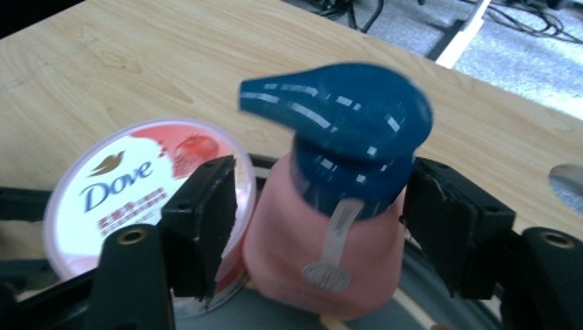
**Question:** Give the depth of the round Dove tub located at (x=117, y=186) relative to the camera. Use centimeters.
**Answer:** 14 centimeters.

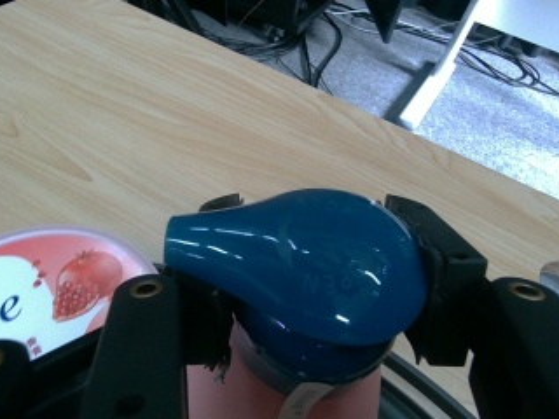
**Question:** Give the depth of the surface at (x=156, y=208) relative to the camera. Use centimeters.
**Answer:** 25 centimeters.

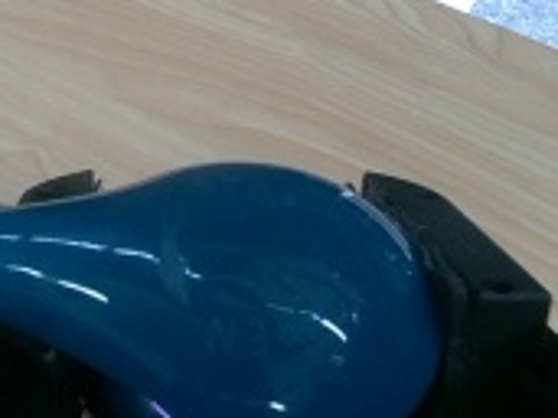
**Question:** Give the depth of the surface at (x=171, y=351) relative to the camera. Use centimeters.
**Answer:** 7 centimeters.

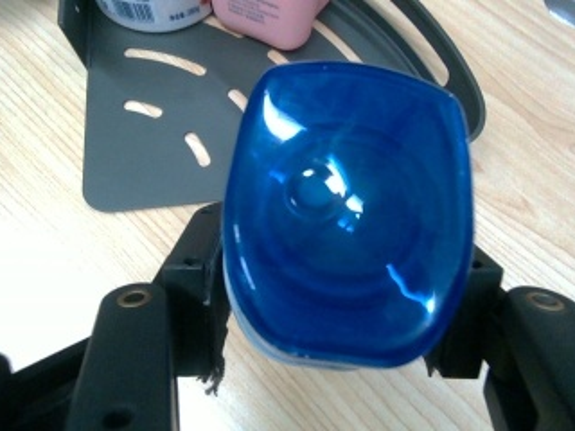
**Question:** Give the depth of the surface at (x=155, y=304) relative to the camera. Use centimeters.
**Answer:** 7 centimeters.

